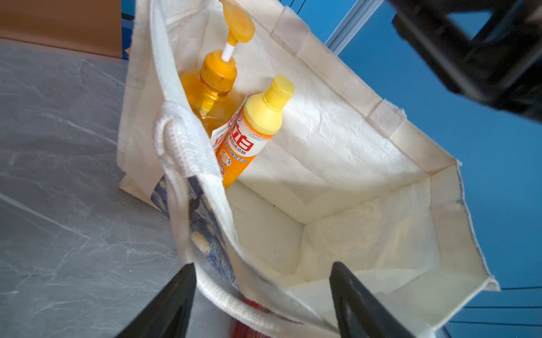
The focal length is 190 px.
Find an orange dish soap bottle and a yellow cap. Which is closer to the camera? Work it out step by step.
Orange dish soap bottle: at (258, 121), depth: about 23.2 cm
Yellow cap: at (281, 90), depth: about 20.7 cm
Depths: 20.7 < 23.2
Closer to the camera: yellow cap
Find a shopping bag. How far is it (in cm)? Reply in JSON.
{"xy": [349, 191], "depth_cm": 32.3}
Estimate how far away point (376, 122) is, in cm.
24.8
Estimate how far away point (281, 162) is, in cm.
34.1
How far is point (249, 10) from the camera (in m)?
0.216
